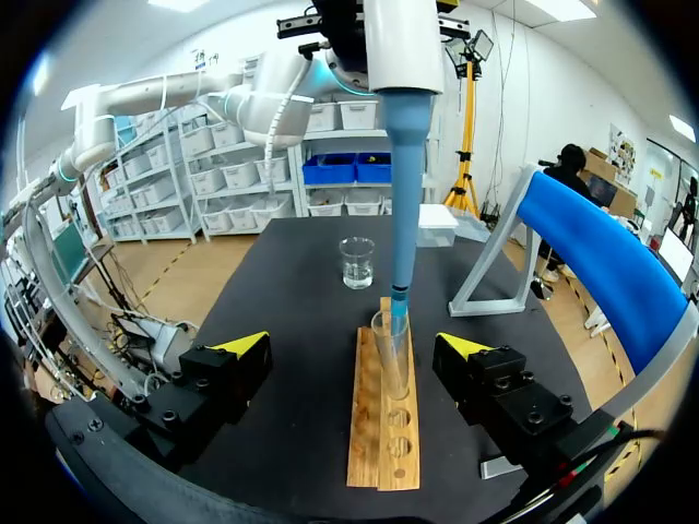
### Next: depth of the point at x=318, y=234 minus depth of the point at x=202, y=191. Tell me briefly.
Approximately -123.1 centimetres.

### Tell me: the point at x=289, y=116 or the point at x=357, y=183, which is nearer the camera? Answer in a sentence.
Pretty sure it's the point at x=289, y=116.

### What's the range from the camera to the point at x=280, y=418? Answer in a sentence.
The camera is 23.6 centimetres from the point at x=280, y=418.

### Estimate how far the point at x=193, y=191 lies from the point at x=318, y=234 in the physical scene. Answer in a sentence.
It's about 204.3 centimetres.

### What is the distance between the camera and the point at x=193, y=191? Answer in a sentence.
The depth is 186.4 centimetres.

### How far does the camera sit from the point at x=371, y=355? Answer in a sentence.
That's 30.4 centimetres.

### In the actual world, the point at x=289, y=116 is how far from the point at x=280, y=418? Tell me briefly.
About 42.7 centimetres.

